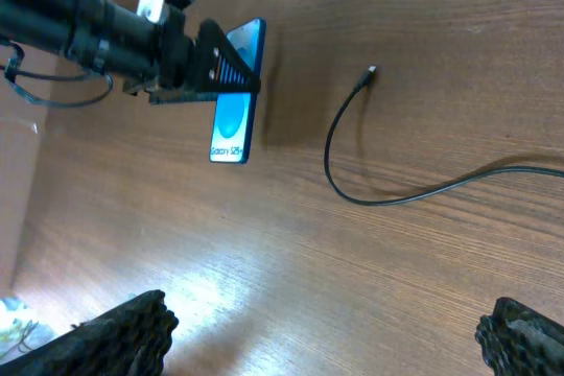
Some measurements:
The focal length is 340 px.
the phone offset left or right of the fingertips: 11 centimeters left
jaw tips to the phone forward along the approach axis: 31 centimeters
